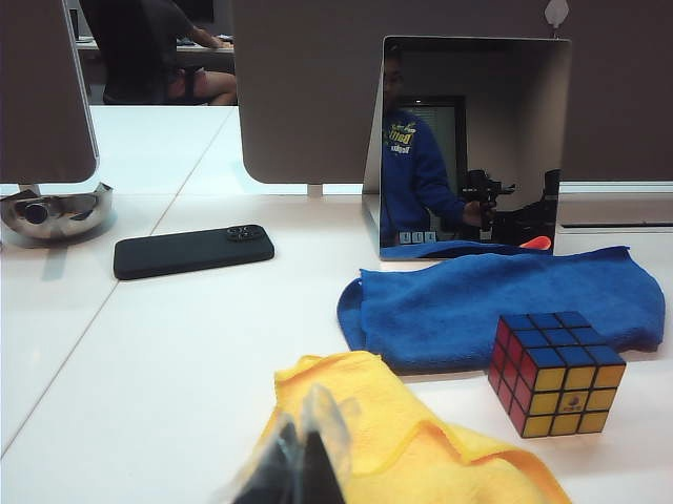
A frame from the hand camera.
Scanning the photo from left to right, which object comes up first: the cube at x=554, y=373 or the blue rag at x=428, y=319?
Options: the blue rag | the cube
the blue rag

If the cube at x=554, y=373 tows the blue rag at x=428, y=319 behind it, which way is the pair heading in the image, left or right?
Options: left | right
right

